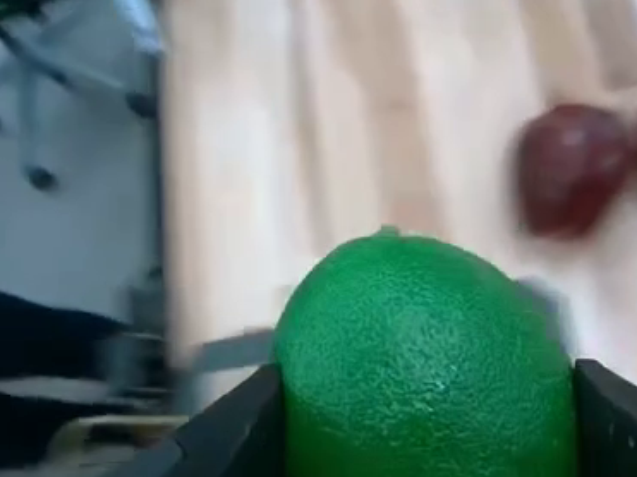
The red fruit seen at x=572, y=144 has a width of 6.5 centimeters.
From where the picture was taken, the red fruit seen at x=572, y=144 is about 32.7 centimeters away.
